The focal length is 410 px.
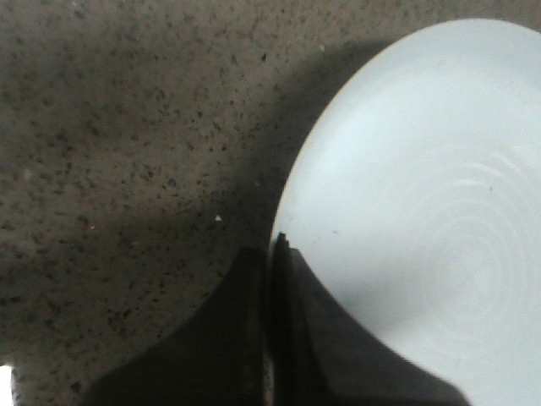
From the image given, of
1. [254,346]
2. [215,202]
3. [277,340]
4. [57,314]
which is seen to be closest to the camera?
[254,346]

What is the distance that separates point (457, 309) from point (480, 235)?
0.033 m

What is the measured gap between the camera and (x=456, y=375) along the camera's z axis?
0.175 m

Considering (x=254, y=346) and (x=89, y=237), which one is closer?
(x=254, y=346)

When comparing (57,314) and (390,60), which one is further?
(390,60)

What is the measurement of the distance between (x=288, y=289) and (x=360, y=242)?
2.97 inches

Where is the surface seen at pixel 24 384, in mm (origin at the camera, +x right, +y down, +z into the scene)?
(-73, 59, 124)

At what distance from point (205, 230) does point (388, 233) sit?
0.239ft

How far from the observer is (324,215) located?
157mm

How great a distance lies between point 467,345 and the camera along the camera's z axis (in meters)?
0.177

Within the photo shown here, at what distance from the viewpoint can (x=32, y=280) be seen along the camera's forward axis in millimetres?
127

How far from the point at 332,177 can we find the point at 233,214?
4.0 centimetres

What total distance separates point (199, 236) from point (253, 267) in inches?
1.89

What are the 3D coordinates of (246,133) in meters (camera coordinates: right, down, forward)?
(-0.010, -0.020, 0.160)

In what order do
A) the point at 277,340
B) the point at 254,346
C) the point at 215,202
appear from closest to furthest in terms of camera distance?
the point at 254,346 → the point at 277,340 → the point at 215,202

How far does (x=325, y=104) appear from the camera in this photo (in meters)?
0.175

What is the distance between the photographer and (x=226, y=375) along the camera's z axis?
6.1 cm

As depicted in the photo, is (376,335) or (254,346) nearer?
(254,346)

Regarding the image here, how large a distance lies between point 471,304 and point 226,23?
154 millimetres

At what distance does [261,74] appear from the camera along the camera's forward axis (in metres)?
0.165

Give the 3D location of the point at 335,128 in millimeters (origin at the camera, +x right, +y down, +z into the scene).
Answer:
(25, -21, 160)

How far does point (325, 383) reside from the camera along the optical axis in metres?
0.060

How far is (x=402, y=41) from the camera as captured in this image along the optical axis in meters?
0.164
